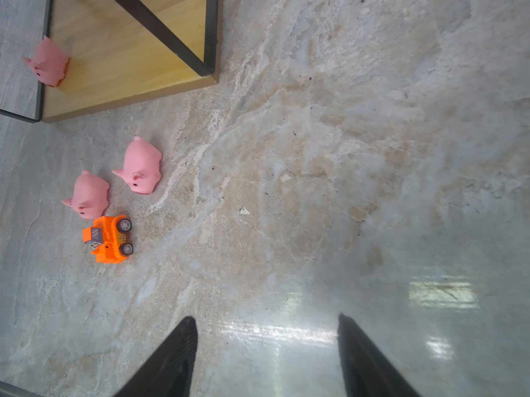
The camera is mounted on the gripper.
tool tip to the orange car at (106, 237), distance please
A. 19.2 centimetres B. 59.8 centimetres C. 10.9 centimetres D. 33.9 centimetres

A. 19.2 centimetres

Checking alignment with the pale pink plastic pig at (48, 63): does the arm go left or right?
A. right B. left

B. left

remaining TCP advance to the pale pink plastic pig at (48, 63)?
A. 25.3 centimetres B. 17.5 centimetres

A. 25.3 centimetres

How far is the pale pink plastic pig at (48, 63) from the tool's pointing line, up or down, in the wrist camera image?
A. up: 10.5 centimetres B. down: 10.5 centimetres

A. up: 10.5 centimetres

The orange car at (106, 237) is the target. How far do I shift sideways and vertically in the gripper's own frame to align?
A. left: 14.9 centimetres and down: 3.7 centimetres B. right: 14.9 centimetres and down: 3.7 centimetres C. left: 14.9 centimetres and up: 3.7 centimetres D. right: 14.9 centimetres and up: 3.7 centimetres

A. left: 14.9 centimetres and down: 3.7 centimetres

